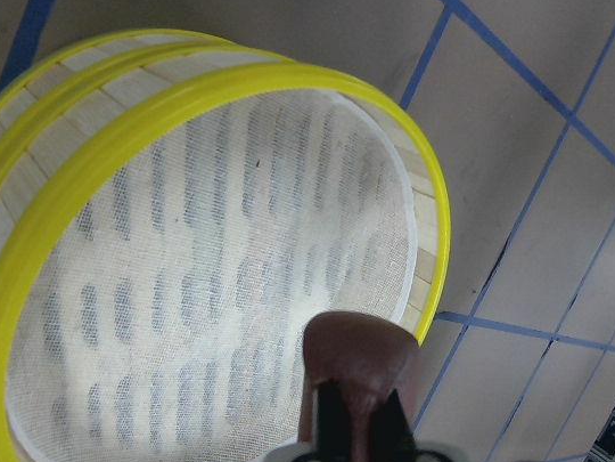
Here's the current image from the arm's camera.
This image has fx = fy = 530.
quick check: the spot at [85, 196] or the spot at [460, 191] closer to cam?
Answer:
The spot at [85, 196].
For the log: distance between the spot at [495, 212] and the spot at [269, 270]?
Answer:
About 33.3 cm.
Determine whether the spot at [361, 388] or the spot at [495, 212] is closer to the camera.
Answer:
The spot at [361, 388].
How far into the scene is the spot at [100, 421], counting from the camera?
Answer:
About 23.9 cm.
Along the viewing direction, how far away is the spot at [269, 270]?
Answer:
About 26.8 cm.
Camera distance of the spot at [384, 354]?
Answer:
About 15.5 cm.
